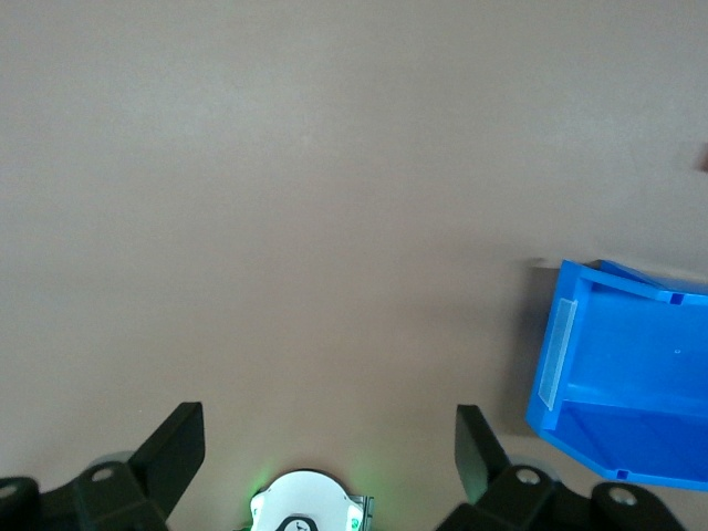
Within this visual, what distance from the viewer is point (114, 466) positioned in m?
0.111

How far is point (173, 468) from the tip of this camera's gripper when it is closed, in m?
0.058

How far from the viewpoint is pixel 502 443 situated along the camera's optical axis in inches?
26.00

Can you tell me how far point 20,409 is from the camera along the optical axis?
71.0 cm

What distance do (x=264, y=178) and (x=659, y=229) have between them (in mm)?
537

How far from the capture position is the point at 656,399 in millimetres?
622

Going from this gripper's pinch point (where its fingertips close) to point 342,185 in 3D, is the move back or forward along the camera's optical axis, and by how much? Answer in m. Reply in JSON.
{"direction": "forward", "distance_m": 0.423}

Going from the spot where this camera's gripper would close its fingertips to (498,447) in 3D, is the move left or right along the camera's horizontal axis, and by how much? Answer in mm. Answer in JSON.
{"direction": "right", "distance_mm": 50}

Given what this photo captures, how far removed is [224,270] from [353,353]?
0.227 meters

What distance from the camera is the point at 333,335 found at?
25.14 inches

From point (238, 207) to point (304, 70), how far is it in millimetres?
204

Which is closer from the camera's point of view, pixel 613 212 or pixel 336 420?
pixel 613 212

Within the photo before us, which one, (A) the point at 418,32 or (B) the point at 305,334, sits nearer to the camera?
(A) the point at 418,32

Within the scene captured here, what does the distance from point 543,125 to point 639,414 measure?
43.8cm

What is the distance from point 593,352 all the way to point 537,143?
1.009 ft

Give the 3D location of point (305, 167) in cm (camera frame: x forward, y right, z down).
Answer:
(58.5, -7.0, -14.0)

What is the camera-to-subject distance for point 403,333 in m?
0.630

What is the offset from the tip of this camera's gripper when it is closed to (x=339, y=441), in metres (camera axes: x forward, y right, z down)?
(0.516, -0.019, 0.211)

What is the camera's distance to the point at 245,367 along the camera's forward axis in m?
0.661

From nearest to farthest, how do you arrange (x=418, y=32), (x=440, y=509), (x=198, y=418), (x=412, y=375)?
1. (x=198, y=418)
2. (x=418, y=32)
3. (x=412, y=375)
4. (x=440, y=509)

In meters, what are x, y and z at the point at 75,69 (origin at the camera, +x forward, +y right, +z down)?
(0.574, -0.380, -0.272)

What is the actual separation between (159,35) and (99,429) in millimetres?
617

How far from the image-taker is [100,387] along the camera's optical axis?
689 mm

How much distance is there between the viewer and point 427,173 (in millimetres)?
575

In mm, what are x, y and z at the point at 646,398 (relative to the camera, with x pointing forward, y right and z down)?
(622, 424, 188)

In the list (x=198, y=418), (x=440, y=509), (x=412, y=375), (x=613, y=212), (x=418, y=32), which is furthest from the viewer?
(x=440, y=509)

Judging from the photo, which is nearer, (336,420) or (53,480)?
(336,420)
